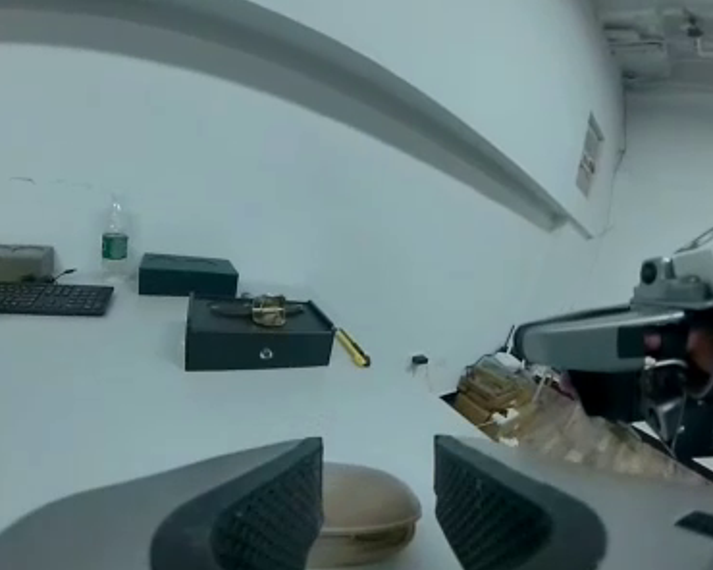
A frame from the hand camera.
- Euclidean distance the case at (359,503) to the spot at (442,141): 123.2 centimeters
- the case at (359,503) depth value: 20.4 centimeters
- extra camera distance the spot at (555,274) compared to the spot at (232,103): 138.5 centimeters
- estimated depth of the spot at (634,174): 192.0 centimeters
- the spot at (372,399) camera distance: 44.8 centimeters
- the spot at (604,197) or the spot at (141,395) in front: The spot at (141,395)
